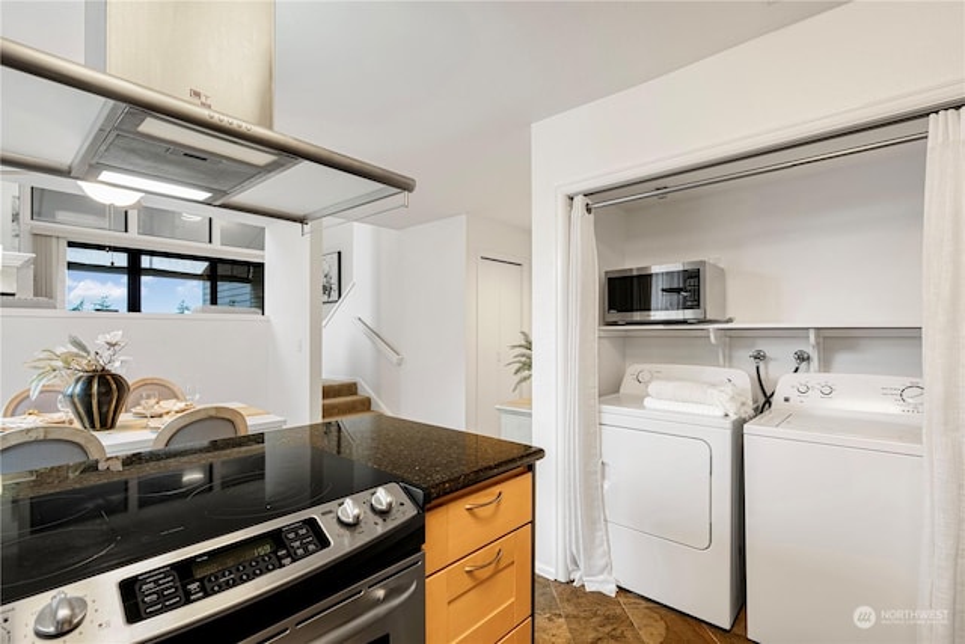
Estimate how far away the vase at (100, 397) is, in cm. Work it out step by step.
Edge pixels: (63, 394), (128, 394)
Actual size ≈ 32.1 cm
Apparent size = 128 - 63 = 65 px
Focal length ≈ 450 px
Depth = focal length * actual size / apparent size = 450 * 32.1 / 65 = 222.2 cm
